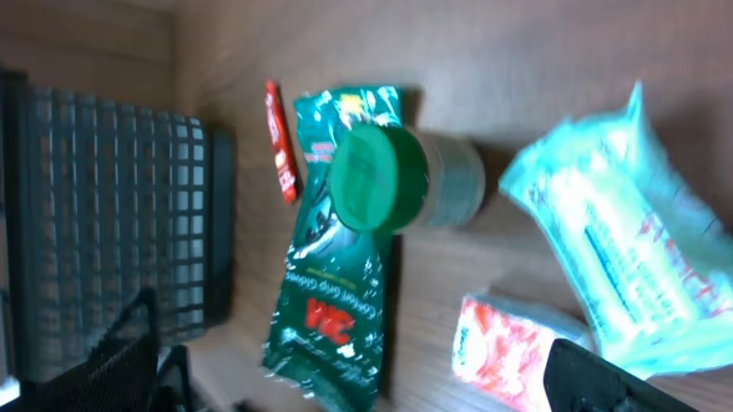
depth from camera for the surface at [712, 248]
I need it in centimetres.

About 16.6 centimetres from the camera.

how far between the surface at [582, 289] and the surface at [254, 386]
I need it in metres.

0.494 metres

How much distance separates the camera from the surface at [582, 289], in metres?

Roughly 0.193 metres.

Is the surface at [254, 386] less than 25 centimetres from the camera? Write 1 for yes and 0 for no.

0

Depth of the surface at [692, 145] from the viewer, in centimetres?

It's roughly 18.7 centimetres from the lens.

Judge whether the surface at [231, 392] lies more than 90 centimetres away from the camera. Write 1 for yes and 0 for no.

0

